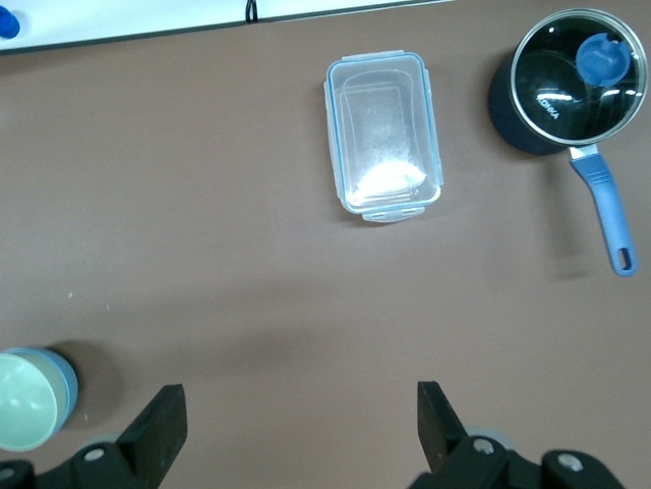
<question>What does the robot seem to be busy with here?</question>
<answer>Handling kitchenware on a table</answer>
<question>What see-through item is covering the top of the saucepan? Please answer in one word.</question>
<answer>Lid</answer>
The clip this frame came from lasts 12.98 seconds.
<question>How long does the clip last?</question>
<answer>12.98 seconds</answer>
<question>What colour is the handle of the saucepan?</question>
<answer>Blue</answer>
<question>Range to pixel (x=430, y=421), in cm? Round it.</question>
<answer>13 centimetres.</answer>
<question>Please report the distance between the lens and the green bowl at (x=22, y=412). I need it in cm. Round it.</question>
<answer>54 centimetres.</answer>
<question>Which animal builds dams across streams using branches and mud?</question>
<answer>The beaver</answer>
